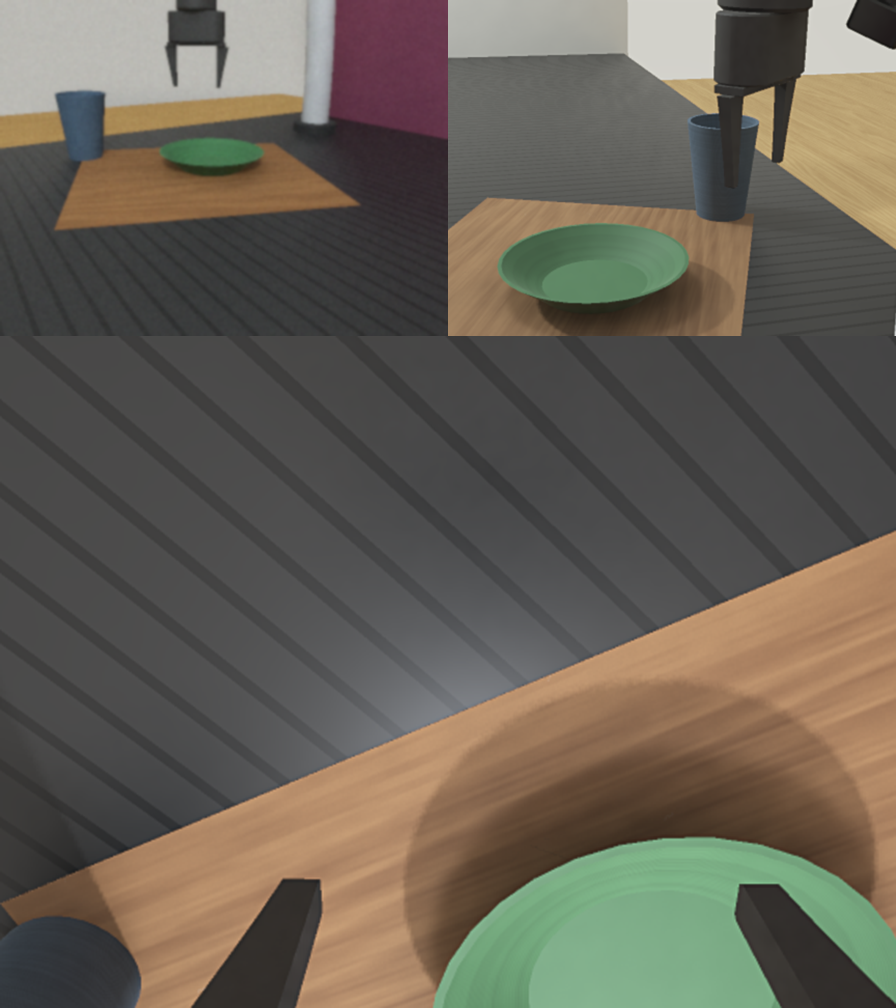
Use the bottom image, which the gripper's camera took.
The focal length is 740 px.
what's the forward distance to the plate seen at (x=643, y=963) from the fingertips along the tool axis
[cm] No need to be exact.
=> Estimated 10 centimeters.
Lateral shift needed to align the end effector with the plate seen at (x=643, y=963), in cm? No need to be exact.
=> About 5 centimeters to the right.
